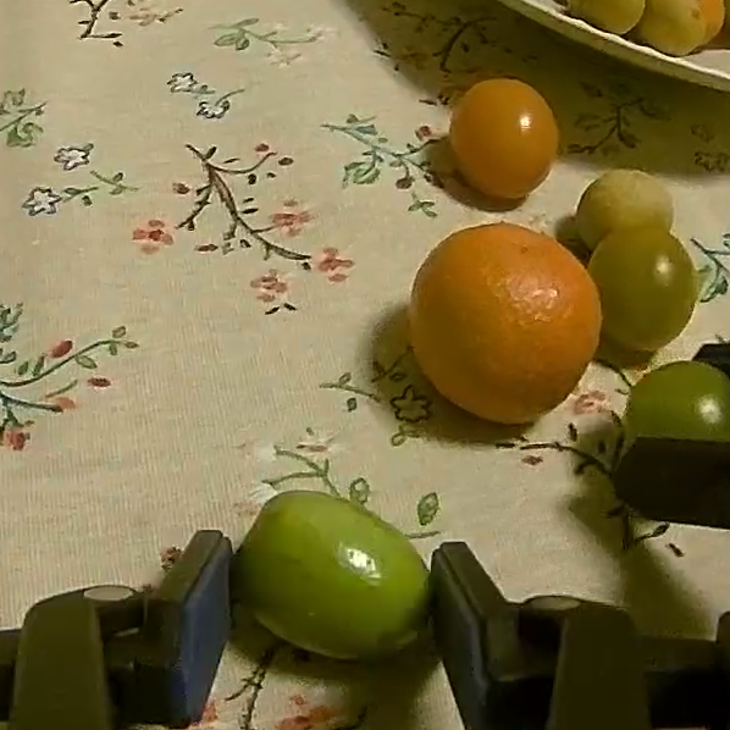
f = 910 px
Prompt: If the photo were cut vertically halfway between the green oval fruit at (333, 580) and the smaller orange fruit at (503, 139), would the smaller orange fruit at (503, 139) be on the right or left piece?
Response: Right.

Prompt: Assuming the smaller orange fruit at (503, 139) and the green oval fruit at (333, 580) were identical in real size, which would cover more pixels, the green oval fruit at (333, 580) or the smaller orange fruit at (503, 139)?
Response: The green oval fruit.

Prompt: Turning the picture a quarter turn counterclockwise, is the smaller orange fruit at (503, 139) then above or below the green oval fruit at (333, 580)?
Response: Above.

